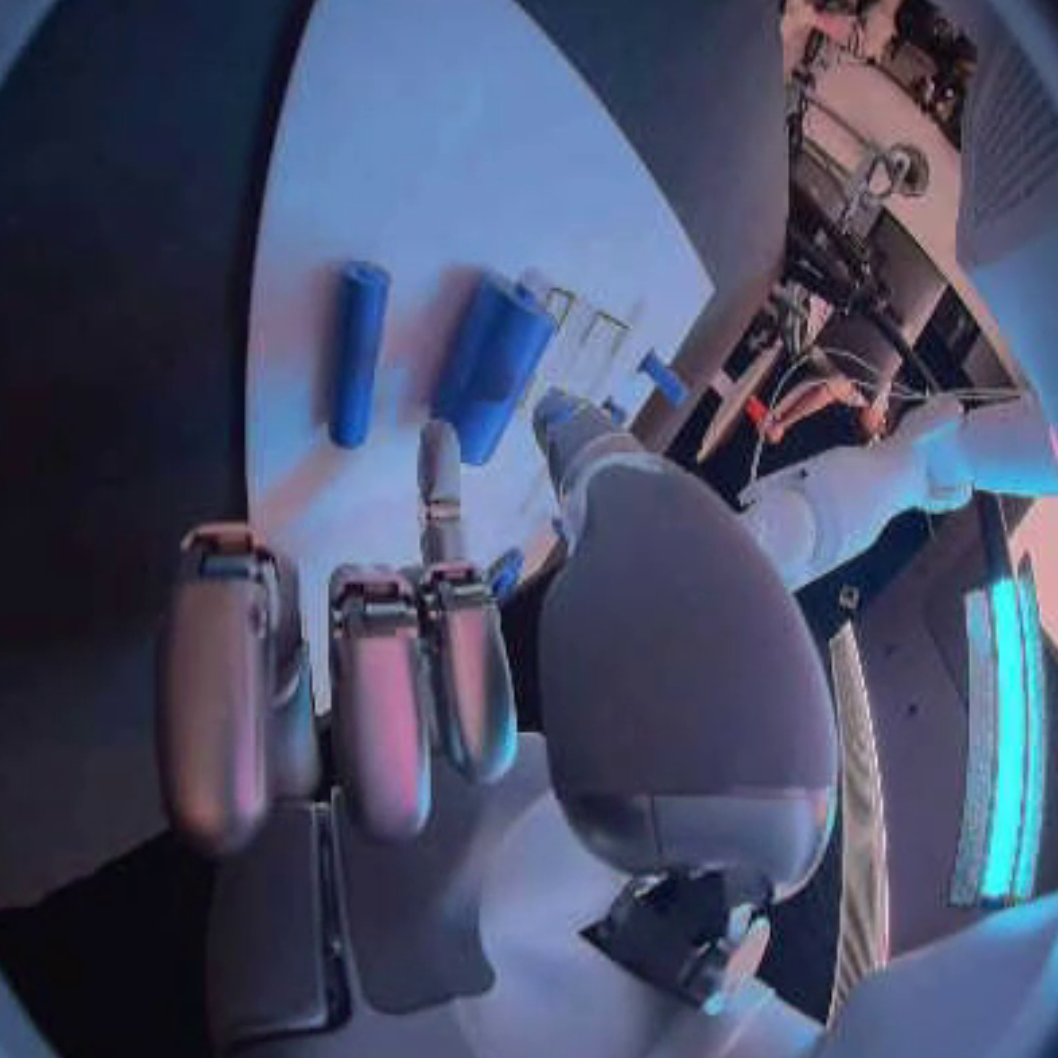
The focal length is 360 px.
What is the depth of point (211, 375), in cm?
8.2
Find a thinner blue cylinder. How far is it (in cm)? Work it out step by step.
Position in the image: (354, 351)
Edges: (342, 448), (367, 264)
Size in pixels = √((367 − 342)² + (448 − 264)²) = 186 px
True size ≈ 5.1 cm
Distance from the camera = focal length × true size ÷ size in pixels = 360 × 5.1 ÷ 186 = 9.9 cm
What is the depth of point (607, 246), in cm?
16.4
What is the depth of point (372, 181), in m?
0.079
